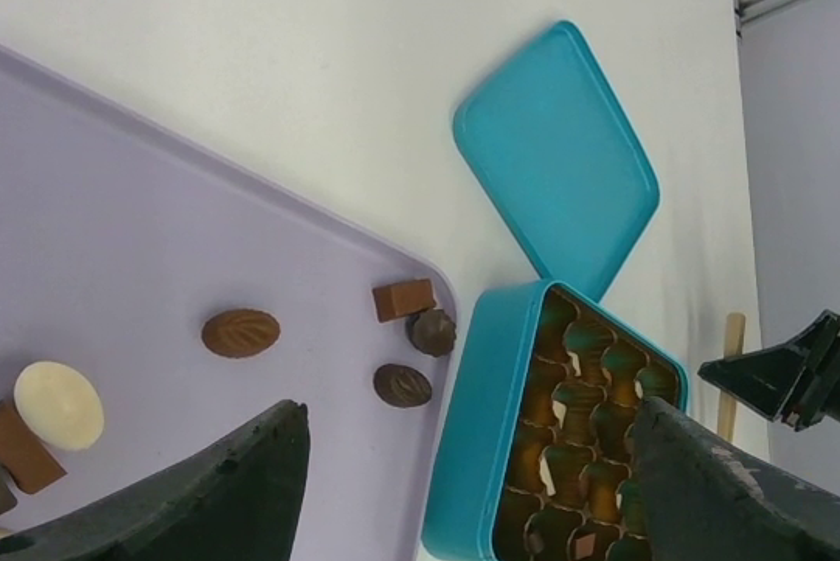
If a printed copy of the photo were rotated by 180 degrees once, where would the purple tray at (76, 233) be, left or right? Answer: right
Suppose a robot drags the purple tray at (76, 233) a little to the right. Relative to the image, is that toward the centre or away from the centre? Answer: toward the centre
